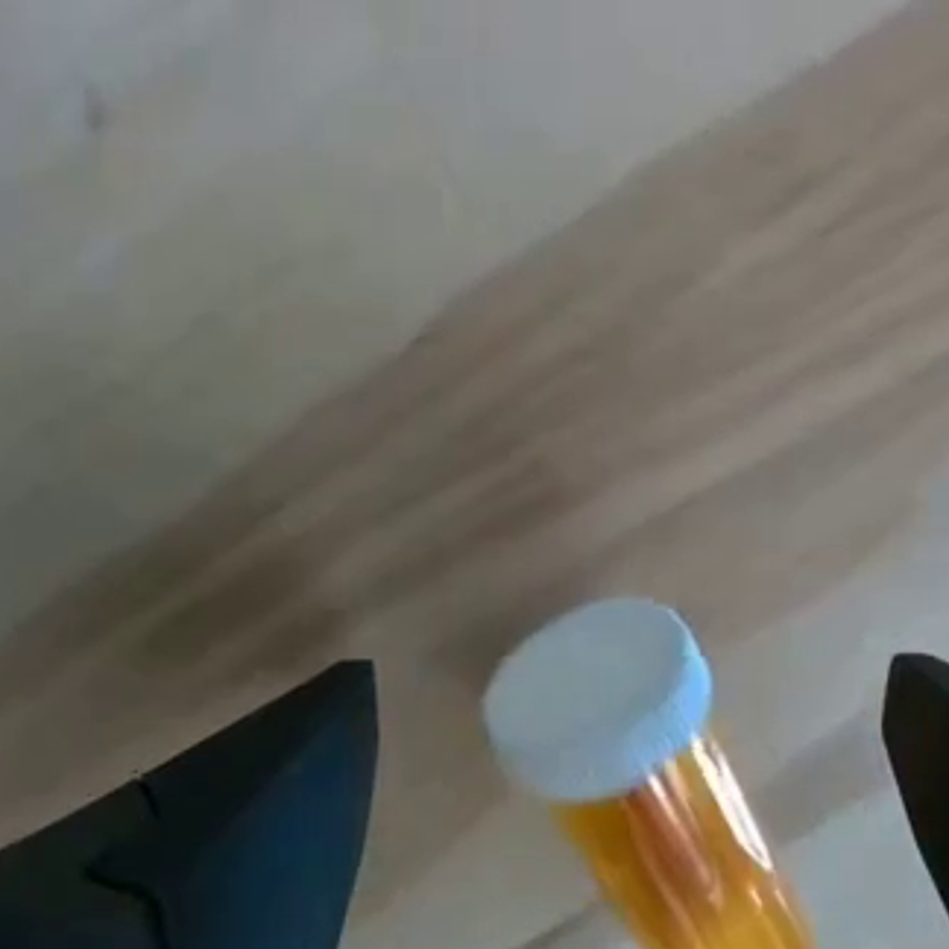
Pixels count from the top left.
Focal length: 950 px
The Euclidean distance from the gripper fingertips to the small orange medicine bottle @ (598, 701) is 0.2 inches.
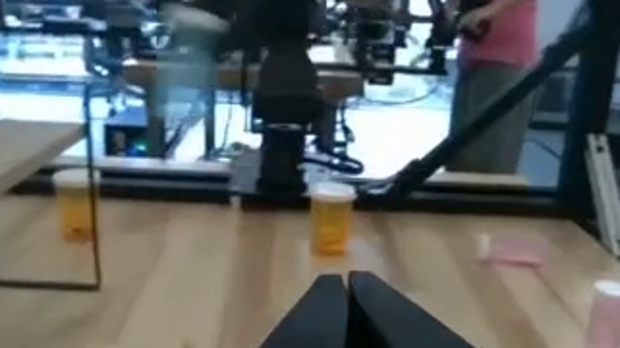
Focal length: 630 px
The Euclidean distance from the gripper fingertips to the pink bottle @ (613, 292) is 16.1 inches.
